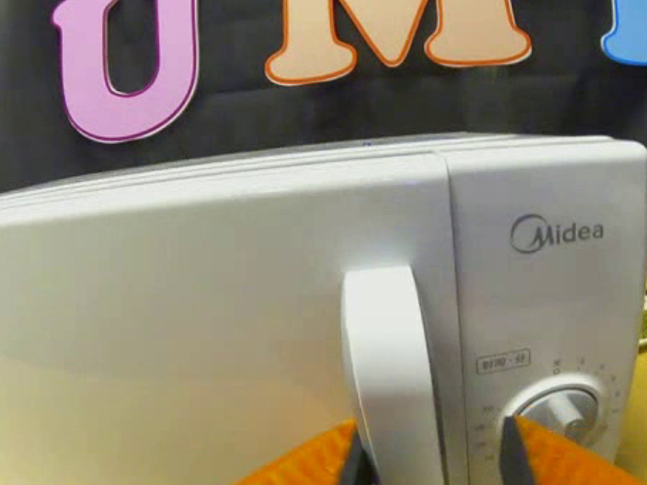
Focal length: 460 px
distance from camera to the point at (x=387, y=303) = 11.5 cm
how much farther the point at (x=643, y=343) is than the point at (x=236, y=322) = 21.1 cm
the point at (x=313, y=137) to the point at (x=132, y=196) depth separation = 42.2 cm
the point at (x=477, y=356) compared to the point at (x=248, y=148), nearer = the point at (x=477, y=356)
